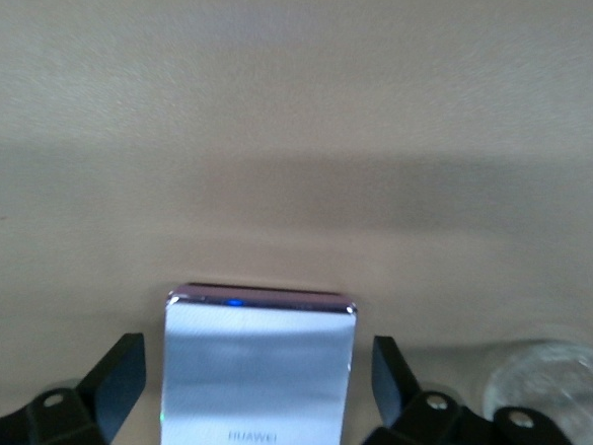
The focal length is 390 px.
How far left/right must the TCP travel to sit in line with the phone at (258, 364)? That's 0.001 meters left.
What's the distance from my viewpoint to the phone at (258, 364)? Roughly 0.156 meters.
